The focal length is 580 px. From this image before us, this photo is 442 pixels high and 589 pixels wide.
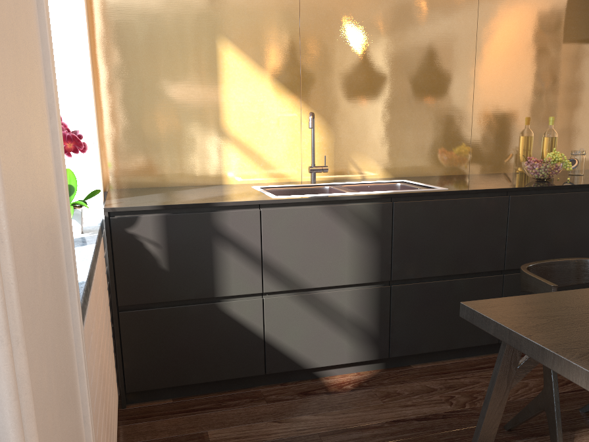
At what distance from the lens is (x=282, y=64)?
318 cm

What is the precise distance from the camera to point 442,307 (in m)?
2.87

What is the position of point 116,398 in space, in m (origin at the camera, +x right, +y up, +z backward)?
(-0.73, -0.73, -2.35)

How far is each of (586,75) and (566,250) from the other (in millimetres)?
1330

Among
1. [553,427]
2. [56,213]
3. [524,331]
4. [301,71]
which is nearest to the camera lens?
[56,213]

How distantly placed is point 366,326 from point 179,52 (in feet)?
5.46

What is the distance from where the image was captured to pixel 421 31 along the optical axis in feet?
11.0

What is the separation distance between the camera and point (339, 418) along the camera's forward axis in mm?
2394

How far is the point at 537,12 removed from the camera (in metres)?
3.54

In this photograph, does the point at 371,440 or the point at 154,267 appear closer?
the point at 371,440

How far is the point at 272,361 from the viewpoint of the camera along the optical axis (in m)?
2.67

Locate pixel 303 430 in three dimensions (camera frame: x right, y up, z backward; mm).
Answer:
(34, -848, -2304)

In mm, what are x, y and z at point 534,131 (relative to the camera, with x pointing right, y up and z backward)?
(1505, 558, -3668)

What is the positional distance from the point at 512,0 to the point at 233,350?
2.58m

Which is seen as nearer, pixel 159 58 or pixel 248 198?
pixel 248 198

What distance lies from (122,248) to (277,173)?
3.66ft

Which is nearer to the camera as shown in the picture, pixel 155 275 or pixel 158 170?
pixel 155 275

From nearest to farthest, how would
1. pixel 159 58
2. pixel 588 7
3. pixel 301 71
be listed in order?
pixel 159 58, pixel 301 71, pixel 588 7

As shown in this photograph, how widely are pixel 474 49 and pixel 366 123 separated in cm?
79

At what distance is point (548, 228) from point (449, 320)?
701mm

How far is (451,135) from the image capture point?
138 inches

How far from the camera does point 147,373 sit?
2.52m

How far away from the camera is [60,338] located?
3.24 ft
